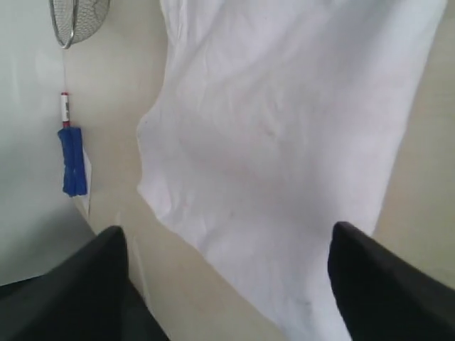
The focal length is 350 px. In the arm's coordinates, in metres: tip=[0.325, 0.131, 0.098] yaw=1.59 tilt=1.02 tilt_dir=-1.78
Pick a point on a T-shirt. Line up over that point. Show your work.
T-shirt: pixel (285, 128)
Spot straight below the gripper: (403, 209)
Error right in the image ≈ -0.087 m
Error up in the image ≈ 0.034 m
Image right, in the arm's axes = (cos(yaw), sin(yaw)) = (cos(1.59), sin(1.59)) = (-0.019, 1.000)
Image up, in the arm's axes = (-sin(yaw), cos(yaw)) = (-1.000, -0.019)
Move = error right × image right + error up × image up = -0.087 × (-0.019, 1.000) + 0.034 × (-1.000, -0.019) = (-0.032, -0.088) m
New position = tip + move = (0.325, 0.131) + (-0.032, -0.088) = (0.293, 0.043) m
Distance to move = √((-0.032)² + (-0.088)²) = 0.094 m
Lined up already (within 0.02 m)? 0.094 ≥ 0.02, so no
